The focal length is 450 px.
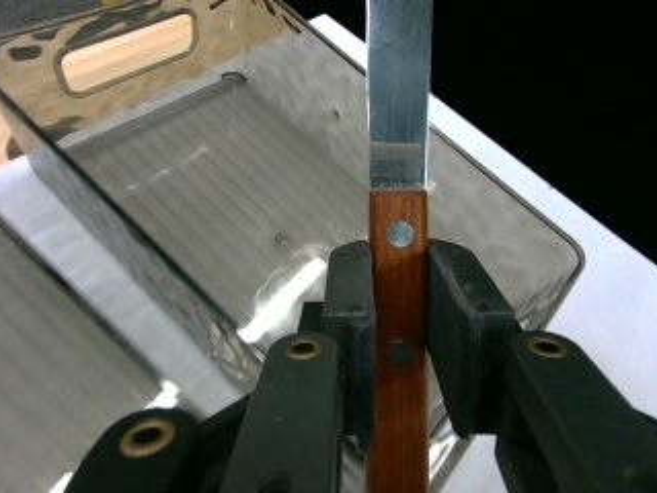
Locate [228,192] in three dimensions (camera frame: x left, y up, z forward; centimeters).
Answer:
(6.2, 3.4, 28.4)

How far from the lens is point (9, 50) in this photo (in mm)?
214

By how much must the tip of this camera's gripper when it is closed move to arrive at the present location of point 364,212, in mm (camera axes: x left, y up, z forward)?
(-6, 30, 182)

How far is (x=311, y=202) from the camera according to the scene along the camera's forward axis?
29.1 centimetres

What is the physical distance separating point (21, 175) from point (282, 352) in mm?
260

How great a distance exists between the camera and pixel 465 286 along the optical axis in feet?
0.256

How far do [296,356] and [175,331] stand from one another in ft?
0.603

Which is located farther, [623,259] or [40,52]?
[623,259]

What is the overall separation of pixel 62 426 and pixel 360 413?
18.4 cm

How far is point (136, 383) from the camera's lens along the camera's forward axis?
8.57 inches

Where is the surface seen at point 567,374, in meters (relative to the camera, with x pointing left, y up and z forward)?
(-0.033, -0.018, 0.059)

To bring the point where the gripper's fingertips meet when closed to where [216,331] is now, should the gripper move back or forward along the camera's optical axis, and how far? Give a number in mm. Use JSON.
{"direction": "forward", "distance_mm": 71}

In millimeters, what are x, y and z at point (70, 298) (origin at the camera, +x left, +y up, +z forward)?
(128, -26, 232)

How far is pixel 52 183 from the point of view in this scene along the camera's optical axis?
0.806 ft

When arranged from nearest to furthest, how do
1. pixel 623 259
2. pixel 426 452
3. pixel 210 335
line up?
pixel 426 452, pixel 210 335, pixel 623 259

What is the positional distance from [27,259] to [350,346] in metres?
0.228

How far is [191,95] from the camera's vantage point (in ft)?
1.037

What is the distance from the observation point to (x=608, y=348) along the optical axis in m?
0.278

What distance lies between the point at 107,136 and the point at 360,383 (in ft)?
0.885

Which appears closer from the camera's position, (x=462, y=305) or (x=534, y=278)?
(x=462, y=305)

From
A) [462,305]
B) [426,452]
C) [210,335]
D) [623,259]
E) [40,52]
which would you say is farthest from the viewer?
[623,259]

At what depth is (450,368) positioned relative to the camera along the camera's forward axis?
3.04 inches

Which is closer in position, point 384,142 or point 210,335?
point 384,142

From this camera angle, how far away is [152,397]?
0.216 m

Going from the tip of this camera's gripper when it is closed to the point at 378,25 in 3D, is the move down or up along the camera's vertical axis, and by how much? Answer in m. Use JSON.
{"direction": "up", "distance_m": 0.051}

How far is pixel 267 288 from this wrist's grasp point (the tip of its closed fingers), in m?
0.153

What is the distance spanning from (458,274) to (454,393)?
0.022m
